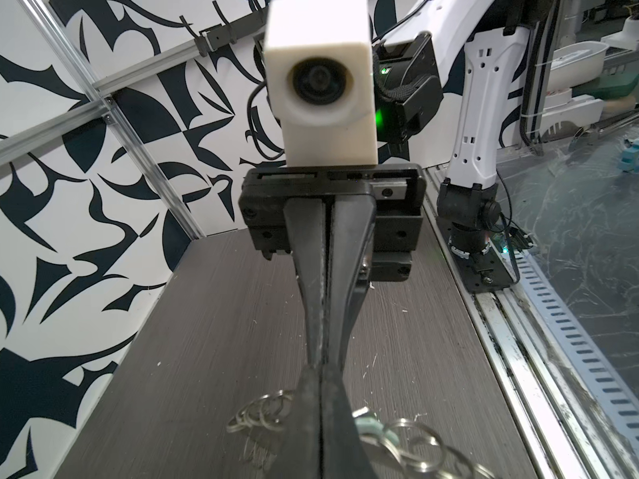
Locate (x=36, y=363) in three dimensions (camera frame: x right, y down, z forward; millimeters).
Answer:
(-512, 208, 489)

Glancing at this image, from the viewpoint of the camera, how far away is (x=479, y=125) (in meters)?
0.381

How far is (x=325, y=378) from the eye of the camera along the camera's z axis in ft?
0.279

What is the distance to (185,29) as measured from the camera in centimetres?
58.2

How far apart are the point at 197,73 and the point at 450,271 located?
71.1cm

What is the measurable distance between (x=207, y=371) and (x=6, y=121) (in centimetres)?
58.1

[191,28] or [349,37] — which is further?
[191,28]

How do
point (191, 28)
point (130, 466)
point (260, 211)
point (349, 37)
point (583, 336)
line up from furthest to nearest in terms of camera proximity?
1. point (191, 28)
2. point (130, 466)
3. point (583, 336)
4. point (260, 211)
5. point (349, 37)

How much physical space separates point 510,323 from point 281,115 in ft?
1.520

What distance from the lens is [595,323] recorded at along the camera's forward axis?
1.229 ft

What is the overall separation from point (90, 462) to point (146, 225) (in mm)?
505

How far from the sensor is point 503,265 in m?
0.470

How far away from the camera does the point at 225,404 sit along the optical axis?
0.454 m

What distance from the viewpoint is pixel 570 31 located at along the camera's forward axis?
1.804 feet

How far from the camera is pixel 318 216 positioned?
0.127 meters

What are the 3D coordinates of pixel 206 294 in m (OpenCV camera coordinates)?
(-0.281, 0.127, 0.667)

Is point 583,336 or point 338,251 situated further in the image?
point 583,336
